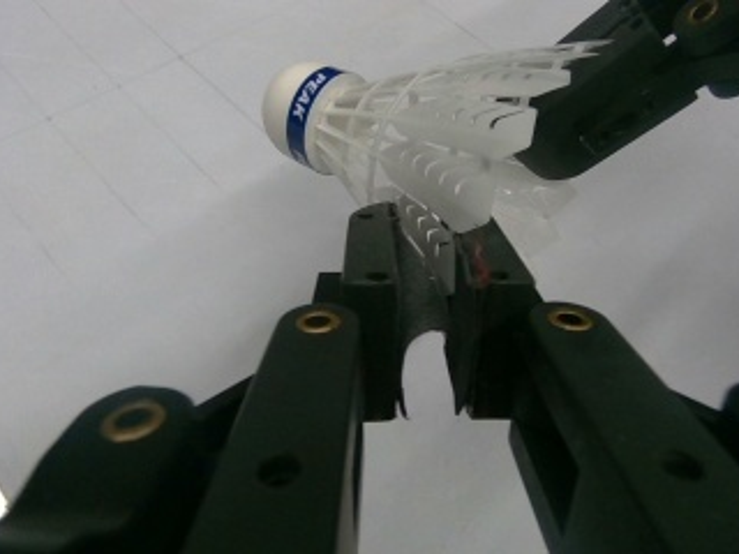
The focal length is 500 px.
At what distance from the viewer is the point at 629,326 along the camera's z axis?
0.178 meters

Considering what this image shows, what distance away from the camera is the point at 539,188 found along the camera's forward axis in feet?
0.393

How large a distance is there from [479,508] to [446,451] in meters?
0.018

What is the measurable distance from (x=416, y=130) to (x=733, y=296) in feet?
0.521

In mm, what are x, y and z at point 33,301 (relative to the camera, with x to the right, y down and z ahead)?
(-108, 8, 166)

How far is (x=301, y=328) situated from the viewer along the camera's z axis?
76mm

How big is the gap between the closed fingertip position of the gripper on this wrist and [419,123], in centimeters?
2.9

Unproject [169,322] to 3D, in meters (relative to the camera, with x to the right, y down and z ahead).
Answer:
(-0.065, 0.015, 0.166)

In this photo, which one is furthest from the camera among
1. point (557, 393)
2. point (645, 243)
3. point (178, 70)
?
point (178, 70)

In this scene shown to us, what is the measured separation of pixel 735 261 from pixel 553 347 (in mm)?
176

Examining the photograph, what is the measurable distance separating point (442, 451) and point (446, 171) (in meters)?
0.089

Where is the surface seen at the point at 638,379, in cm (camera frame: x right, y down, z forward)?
(3.5, 1.4, 6.4)

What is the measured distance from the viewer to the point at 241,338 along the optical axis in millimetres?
165

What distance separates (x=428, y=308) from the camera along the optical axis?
9.8 cm

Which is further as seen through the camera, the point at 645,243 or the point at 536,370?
the point at 645,243

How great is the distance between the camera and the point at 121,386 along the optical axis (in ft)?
0.507

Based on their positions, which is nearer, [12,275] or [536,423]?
[536,423]

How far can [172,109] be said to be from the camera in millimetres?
212

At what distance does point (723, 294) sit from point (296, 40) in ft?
0.711

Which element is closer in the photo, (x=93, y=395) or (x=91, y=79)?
(x=93, y=395)

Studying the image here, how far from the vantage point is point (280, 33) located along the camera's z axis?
24.2 cm

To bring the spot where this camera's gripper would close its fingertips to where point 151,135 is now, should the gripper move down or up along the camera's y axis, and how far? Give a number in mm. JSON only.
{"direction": "up", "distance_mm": 52}

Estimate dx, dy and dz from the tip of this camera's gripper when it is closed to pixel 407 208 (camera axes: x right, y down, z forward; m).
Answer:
(-0.001, -0.011, 0.007)

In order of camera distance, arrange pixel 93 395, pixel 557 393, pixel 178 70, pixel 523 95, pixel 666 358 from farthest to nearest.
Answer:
1. pixel 178 70
2. pixel 666 358
3. pixel 93 395
4. pixel 523 95
5. pixel 557 393

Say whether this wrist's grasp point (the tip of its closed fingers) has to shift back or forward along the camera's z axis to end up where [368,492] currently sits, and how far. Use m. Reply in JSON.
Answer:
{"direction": "forward", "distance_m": 0.038}

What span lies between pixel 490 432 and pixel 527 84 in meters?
0.104

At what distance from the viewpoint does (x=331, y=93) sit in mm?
132
